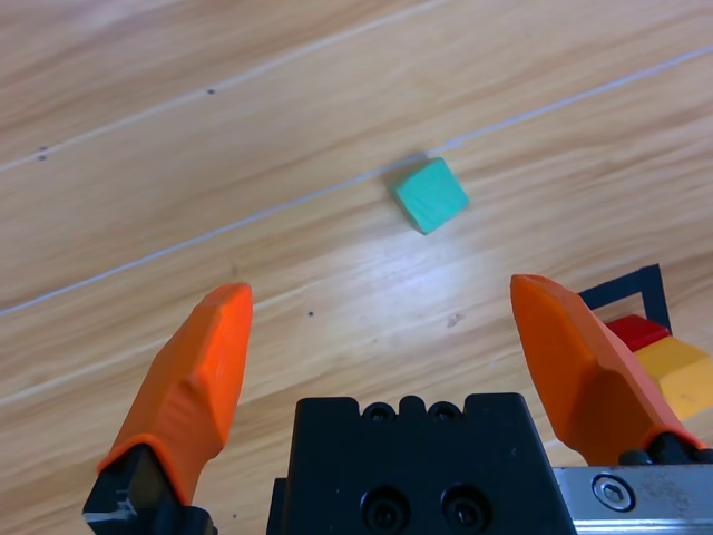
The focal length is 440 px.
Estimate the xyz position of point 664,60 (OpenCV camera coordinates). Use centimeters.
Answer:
(23.9, -16.3, 33.6)

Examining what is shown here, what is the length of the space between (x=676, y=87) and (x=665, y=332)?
193 mm

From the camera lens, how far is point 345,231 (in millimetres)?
350

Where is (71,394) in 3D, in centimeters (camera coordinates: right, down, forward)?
(-23.8, 10.3, 36.4)

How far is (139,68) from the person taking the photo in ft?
1.036

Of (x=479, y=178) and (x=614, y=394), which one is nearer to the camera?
(x=614, y=394)

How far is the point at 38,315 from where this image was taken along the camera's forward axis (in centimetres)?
34.9

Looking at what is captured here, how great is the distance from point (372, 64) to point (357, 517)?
32.5 cm

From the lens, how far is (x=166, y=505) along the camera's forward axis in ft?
0.264

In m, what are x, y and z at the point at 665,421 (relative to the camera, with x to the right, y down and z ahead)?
(0.055, 0.027, 0.077)

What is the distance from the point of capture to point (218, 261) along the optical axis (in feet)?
1.145

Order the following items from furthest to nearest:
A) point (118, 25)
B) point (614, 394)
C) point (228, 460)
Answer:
point (228, 460), point (118, 25), point (614, 394)

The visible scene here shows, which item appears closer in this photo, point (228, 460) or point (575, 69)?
point (575, 69)

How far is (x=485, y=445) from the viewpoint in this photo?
2.72 inches

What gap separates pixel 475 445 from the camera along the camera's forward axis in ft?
0.227

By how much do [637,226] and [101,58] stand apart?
438 mm

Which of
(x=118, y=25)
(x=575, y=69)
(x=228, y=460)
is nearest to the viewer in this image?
(x=118, y=25)

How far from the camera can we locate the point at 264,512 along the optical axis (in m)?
0.400

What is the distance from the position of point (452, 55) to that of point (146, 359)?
1.124 feet

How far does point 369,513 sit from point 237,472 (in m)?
0.374

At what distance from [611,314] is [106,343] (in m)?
0.428

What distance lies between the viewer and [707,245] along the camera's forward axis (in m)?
0.371
